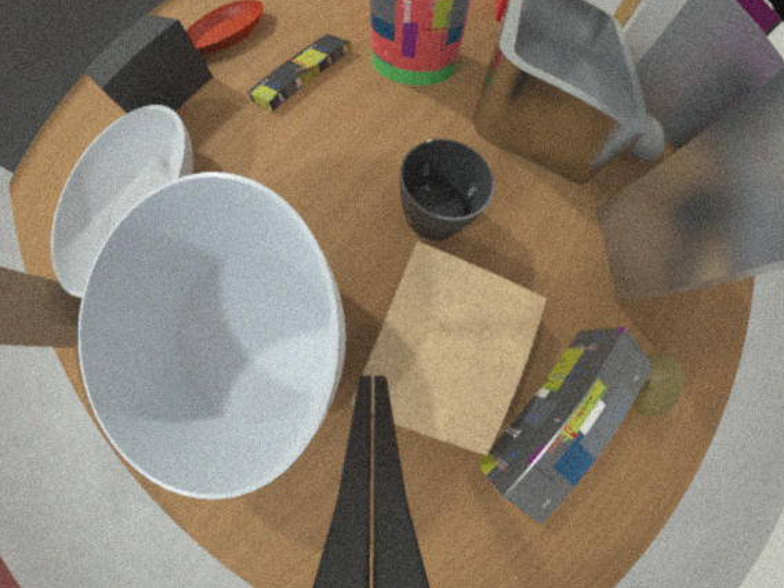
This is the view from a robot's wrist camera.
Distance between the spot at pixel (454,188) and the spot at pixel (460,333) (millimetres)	89
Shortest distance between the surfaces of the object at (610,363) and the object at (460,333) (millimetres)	12
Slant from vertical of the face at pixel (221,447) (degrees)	14
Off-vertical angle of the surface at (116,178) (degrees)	59
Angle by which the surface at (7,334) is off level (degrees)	90
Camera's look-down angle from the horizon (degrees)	81
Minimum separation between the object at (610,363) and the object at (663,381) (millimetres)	14
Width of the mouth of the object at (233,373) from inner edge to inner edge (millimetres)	129
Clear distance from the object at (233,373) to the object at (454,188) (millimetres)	47
